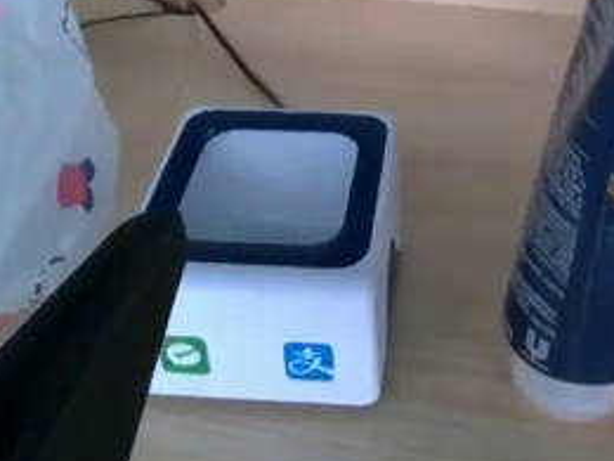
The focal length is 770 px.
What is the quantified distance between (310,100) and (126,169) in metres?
0.119

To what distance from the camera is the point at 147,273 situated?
10.6cm

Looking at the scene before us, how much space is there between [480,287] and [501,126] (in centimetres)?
14.4

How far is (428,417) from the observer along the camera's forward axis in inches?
11.06

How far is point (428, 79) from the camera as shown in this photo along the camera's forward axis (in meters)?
0.496

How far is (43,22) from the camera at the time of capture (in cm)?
35.1

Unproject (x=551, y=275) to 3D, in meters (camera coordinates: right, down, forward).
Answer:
(0.075, 0.014, 0.229)

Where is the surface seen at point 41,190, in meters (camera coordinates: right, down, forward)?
(-0.103, -0.015, 0.325)

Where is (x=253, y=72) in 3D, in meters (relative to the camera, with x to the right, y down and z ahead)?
(-0.033, -0.104, 0.528)

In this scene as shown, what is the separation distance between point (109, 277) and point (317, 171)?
0.675ft

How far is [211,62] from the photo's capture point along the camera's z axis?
54.1 cm

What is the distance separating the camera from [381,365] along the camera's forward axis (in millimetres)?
276

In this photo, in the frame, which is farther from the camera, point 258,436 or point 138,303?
point 258,436

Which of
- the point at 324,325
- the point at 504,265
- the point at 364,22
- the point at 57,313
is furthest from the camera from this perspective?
the point at 364,22

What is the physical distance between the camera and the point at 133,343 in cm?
10.1

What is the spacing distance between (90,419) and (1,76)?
0.266 metres

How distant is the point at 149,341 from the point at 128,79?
1.476 feet

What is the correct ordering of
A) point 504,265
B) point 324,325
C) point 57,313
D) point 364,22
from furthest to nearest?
point 364,22 → point 504,265 → point 324,325 → point 57,313

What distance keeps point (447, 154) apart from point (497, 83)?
0.088 meters

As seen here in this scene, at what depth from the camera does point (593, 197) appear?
7.82 inches

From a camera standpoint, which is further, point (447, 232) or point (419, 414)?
point (447, 232)

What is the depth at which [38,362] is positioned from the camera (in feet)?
0.292
